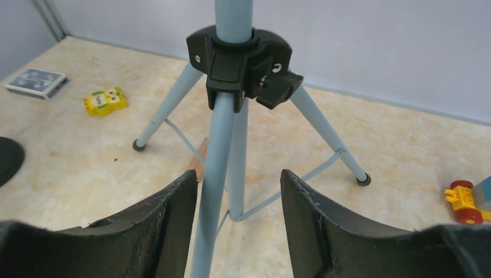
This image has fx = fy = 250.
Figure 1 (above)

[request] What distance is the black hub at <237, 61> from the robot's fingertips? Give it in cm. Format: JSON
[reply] {"answer_cm": 6.5}
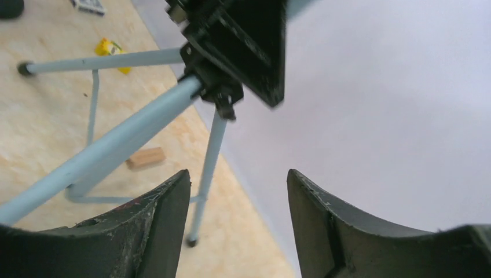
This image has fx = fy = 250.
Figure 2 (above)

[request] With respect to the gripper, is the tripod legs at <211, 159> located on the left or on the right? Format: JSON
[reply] {"answer": "left"}
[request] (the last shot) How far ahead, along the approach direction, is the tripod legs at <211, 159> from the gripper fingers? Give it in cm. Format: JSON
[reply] {"answer_cm": 7.4}
